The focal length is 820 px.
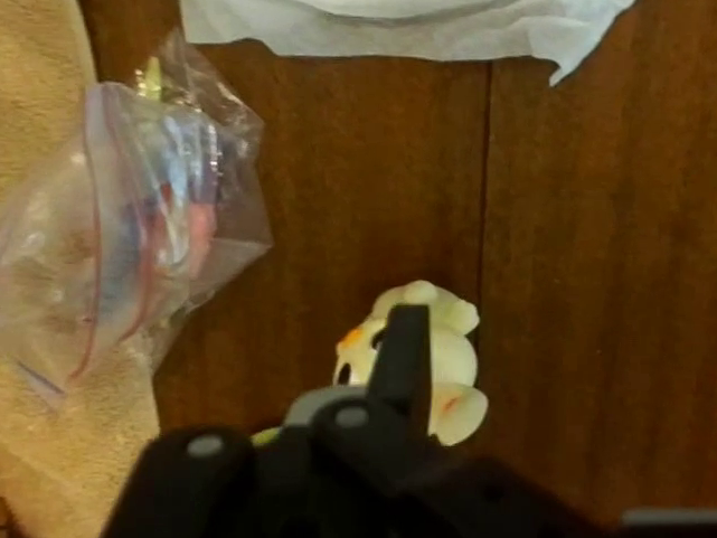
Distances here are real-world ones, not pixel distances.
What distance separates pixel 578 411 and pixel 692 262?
0.317ft

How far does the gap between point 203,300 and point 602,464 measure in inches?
8.59

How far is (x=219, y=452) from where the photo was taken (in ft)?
0.366

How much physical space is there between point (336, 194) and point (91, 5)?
12.5 cm

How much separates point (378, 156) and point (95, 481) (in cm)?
22.0

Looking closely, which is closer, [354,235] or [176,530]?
[176,530]

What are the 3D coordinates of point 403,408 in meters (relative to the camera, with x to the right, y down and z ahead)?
(0.007, 0.021, 0.127)

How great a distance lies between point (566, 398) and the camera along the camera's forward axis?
0.408m

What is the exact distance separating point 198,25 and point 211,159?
0.056 metres

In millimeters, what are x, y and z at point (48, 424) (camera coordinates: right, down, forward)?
(-145, 74, 431)

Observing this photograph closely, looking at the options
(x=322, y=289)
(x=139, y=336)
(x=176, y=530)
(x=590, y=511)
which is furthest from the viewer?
(x=590, y=511)

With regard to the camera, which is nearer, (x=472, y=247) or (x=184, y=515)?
(x=184, y=515)

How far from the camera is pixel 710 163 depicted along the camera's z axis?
13.88 inches

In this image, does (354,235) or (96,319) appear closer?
(96,319)

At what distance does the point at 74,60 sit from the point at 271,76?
0.080 metres

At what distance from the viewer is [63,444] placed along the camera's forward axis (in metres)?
0.435

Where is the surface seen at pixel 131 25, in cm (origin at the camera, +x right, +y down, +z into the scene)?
(-9.2, -10.1, 35.5)

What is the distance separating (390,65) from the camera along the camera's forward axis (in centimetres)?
35.0

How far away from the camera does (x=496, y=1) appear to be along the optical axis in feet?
1.062

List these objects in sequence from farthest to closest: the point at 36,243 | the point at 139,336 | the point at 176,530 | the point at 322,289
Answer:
the point at 322,289
the point at 139,336
the point at 36,243
the point at 176,530

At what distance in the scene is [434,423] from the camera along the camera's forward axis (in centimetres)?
29.8

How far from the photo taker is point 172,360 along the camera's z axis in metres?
0.416

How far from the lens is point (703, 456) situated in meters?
0.414
